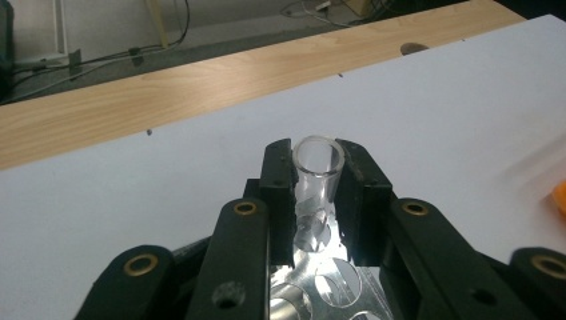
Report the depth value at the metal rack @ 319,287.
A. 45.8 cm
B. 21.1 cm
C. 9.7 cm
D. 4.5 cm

C

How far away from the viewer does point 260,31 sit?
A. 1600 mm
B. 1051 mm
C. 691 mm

A

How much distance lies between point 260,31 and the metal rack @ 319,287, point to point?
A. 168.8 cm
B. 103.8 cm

A

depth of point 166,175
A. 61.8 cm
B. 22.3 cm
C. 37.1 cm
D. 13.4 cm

B

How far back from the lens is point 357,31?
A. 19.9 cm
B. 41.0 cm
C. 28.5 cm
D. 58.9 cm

B

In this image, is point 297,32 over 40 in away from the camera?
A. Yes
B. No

A

